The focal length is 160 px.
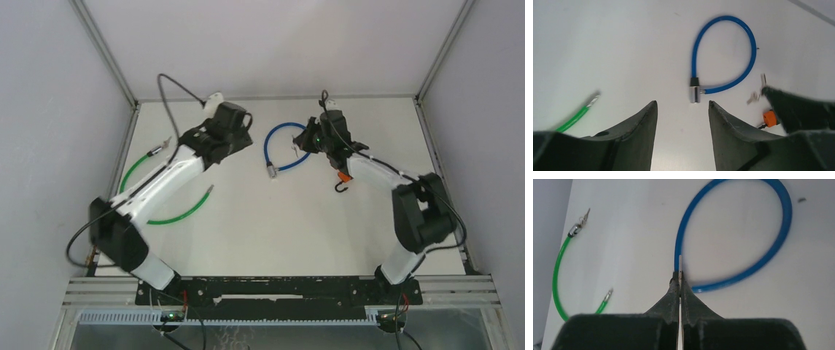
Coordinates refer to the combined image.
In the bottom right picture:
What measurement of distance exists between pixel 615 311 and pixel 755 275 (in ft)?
1.08

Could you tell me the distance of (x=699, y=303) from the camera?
9.3cm

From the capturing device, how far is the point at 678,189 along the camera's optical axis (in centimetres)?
33.6

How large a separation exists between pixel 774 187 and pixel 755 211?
0.133 feet

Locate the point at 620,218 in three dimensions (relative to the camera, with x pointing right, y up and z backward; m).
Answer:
(-0.164, 0.120, -0.421)

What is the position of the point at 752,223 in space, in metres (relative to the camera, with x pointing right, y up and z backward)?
(0.107, 0.065, -0.257)

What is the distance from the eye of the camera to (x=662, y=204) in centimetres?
35.4

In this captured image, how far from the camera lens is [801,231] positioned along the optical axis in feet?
0.73

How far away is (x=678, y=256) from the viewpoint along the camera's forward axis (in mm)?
312

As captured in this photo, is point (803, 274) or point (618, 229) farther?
point (618, 229)

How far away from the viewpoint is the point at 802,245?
221 millimetres

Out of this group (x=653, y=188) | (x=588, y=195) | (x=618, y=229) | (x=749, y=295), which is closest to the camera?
(x=749, y=295)

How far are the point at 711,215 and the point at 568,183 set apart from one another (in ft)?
2.06

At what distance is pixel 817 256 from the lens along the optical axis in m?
0.21

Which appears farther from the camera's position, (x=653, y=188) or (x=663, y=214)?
(x=653, y=188)

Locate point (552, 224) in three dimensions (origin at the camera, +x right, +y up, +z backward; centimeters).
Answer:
(-49.2, 15.0, -59.8)

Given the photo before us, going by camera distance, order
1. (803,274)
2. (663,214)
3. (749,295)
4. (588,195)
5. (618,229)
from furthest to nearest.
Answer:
1. (588,195)
2. (618,229)
3. (663,214)
4. (749,295)
5. (803,274)

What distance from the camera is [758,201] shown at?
0.835ft

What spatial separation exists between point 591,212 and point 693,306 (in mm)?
537

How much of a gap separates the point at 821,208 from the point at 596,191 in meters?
0.55

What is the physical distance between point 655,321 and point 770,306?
241mm

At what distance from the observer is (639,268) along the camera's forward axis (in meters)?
0.37

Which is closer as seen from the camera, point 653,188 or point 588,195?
point 653,188
